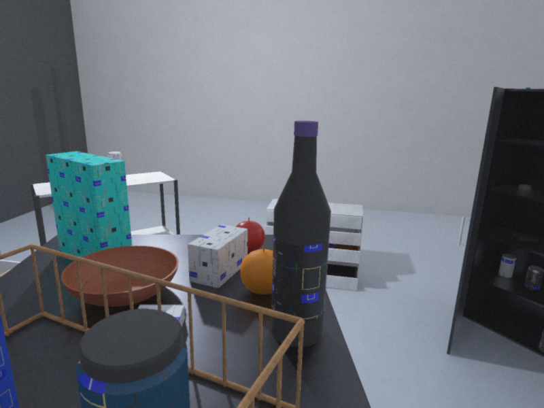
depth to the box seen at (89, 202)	70.0 cm
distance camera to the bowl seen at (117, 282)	68.3 cm
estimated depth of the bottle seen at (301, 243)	48.5 cm
